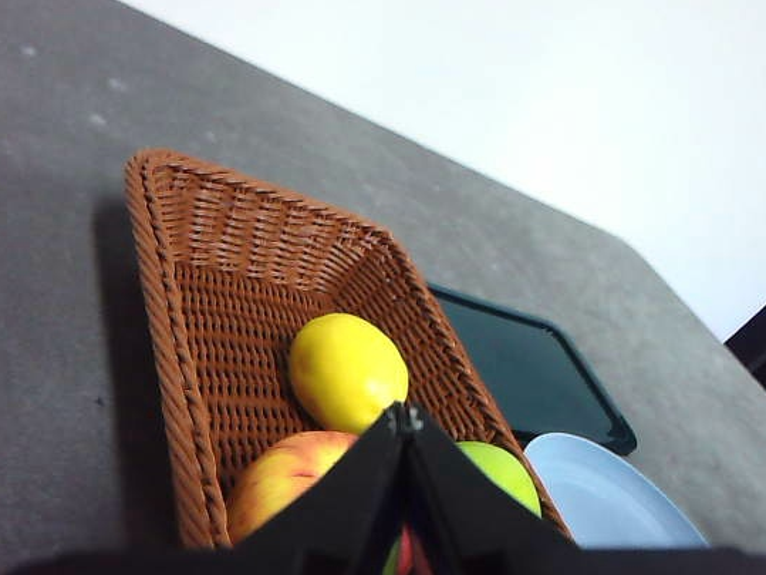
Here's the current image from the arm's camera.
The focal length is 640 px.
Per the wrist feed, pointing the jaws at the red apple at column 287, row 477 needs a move down.
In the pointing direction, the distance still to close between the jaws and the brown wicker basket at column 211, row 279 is 258 mm.
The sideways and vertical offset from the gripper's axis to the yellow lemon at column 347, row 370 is 29 mm left and 78 mm down.
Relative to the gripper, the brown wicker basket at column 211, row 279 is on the left.
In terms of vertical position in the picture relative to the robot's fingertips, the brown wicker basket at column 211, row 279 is further up.
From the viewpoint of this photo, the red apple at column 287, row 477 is 228 mm away.
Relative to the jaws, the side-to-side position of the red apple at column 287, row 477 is 41 mm left.
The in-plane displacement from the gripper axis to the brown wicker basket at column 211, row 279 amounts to 118 mm left and 58 mm down.
